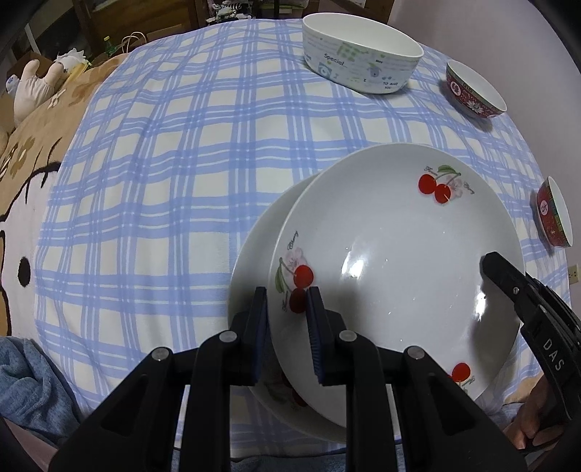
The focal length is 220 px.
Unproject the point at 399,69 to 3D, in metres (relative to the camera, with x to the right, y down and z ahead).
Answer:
(0.115, -0.172, 0.160)

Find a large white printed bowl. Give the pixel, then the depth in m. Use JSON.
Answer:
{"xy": [363, 58], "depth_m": 0.155}

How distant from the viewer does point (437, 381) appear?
0.049 m

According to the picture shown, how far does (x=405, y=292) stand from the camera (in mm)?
135

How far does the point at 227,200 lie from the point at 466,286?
0.638ft

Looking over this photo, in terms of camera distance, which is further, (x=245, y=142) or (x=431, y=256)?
(x=245, y=142)

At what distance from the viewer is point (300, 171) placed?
0.170 m

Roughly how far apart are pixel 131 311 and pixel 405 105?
33.1cm

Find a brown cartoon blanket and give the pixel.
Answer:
[33, 153]

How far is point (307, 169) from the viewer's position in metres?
0.171

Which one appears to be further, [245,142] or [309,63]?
[309,63]

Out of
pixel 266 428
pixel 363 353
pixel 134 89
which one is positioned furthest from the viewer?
pixel 134 89

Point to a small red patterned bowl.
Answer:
(476, 91)

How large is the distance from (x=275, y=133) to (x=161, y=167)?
4.11 inches

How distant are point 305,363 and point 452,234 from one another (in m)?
0.138

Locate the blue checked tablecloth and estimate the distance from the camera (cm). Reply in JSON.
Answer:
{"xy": [163, 174], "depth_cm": 16.3}

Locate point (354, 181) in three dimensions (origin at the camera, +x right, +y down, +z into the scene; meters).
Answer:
(0.041, -0.033, 0.130)

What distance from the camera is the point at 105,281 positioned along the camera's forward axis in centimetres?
13.6

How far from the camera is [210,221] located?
0.502 feet

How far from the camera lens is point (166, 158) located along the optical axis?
16.8 cm

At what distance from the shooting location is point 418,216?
0.462ft
